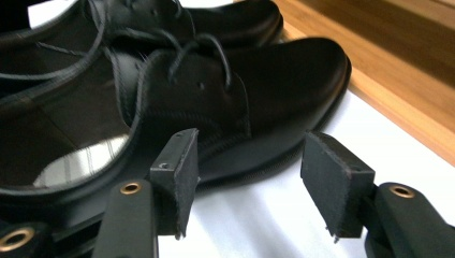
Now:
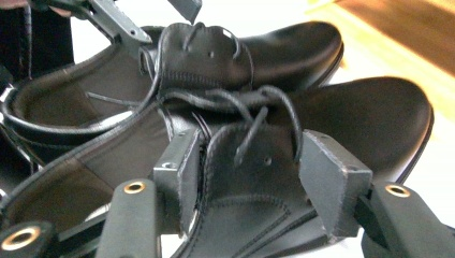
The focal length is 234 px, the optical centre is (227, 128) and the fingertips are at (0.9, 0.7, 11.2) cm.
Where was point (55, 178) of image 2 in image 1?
[9, 115]
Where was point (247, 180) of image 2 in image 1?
[182, 98]
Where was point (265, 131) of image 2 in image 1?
[196, 60]
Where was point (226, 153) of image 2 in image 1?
[160, 71]
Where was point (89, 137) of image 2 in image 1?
[42, 81]
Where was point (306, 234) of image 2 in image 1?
[242, 161]
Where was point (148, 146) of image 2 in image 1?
[102, 96]
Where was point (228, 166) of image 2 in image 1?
[162, 82]
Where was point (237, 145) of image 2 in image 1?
[169, 65]
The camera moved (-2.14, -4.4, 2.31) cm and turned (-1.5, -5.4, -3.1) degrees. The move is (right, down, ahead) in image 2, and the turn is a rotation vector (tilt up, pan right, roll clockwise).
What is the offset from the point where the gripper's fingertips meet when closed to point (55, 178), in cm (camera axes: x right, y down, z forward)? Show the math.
Match in image 1: (9, 115)
Lens distortion: small
Without the rotation = (9, 115) rotated by (1.5, 5.4, 3.1) degrees = (48, 100)
Parallax in y = 100 - 178 = -78 px
Pixels from centre = 100 - 128 = -28 px
Depth = (focal length × move down - pixels from centre × move ahead) / parallax = (234 × (-4.4) - (-28) × 2.31) / (-78) = (-1029.6 - (-64.68)) / (-78) = -964.92 / (-78) = 12.4 cm
Right of the camera = (x - centre x) × depth / focal length = (55 - 227) × 12.4 / 234 = -9.1 cm
Down from the camera = (y - centre y) × depth / focal length = (178 - 128) × 12.4 / 234 = 2.6 cm
Offset = (right, down, depth) - fingertips = (-9.1, 2.6, 12.4) - (0.9, 0.7, 11.2) = (-10.0, 1.9, 1.2) cm
Between the fingers? no
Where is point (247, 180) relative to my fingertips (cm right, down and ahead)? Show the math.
Match in image 1: (182, 98)
Lens distortion: small
Without the rotation = (182, 98) rotated by (1.5, 5.4, 3.1) degrees = (206, 90)
Parallax in y = 90 - 180 = -90 px
Pixels from centre = 90 - 128 = -38 px
Depth = (focal length × move down - pixels from centre × move ahead) / parallax = (234 × (-4.4) - (-38) × 2.31) / (-90) = (-1029.6 - (-87.78)) / (-90) = -941.82 / (-90) = 10.5 cm
Right of the camera = (x - centre x) × depth / focal length = (247 - 227) × 10.5 / 234 = 0.9 cm
Down from the camera = (y - centre y) × depth / focal length = (180 - 128) × 10.5 / 234 = 2.3 cm
Offset = (right, down, depth) - fingertips = (0.9, 2.3, 10.5) - (0.9, 0.7, 11.2) = (0.0, 1.6, -0.7) cm
Between the fingers? maybe
